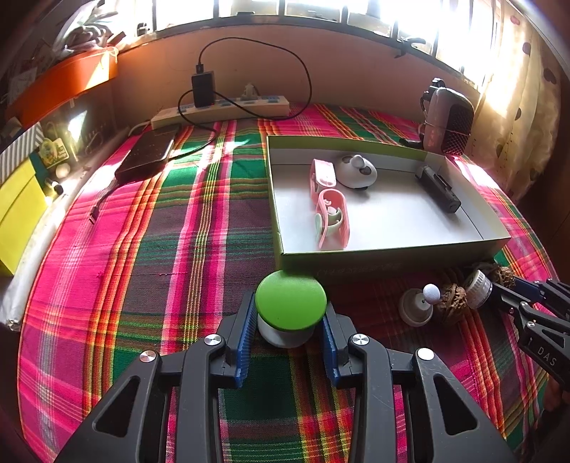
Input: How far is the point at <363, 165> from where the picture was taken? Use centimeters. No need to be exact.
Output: 20cm
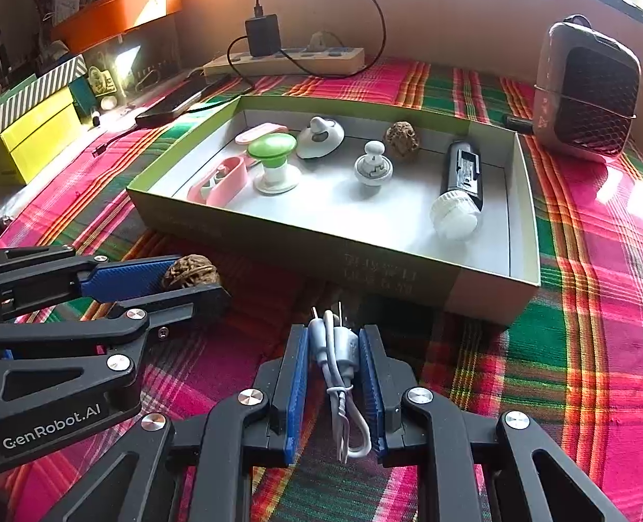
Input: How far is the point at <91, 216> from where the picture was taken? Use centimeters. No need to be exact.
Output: 23cm
